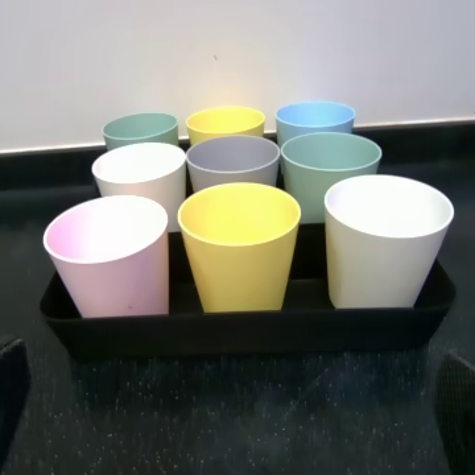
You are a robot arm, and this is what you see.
Suppose the green cup near 327,157 stays put and the pink cup near 104,239 is blown away from it. Would the pink cup near 104,239 drift to the right in the photo?
(1) no
(2) yes
(1) no
Of the yellow cup near 239,217 or the green cup near 327,157, which would a right-moving sweep hit last?
(1) the green cup
(2) the yellow cup
(1) the green cup
If you flipped this picture across its vertical axis, on which side of the pink cup near 104,239 would the yellow cup near 239,217 be: right or left?
(1) left
(2) right
(1) left
